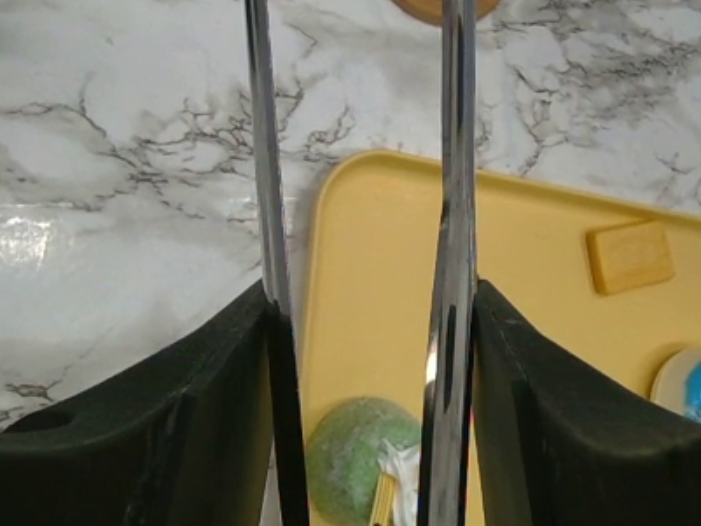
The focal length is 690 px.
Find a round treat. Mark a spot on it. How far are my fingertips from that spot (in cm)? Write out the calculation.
Where the fingertips would meet: at (375, 295), depth ≈ 14.9 cm
Round treat: at (343, 446), depth ≈ 27.7 cm
Ahead = object depth - fingertip depth = 27.7 - 14.9 = 12.8 cm
Right of the fingertips ≈ -1.9 cm
Down from the fingertips ≈ 7.8 cm
Total distance = √(ahead² + right² + down²) = √(12.8² + (-1.9)² + 7.8²) = 15.1 cm
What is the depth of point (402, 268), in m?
0.33
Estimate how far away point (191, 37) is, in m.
0.30
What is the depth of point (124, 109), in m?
0.28
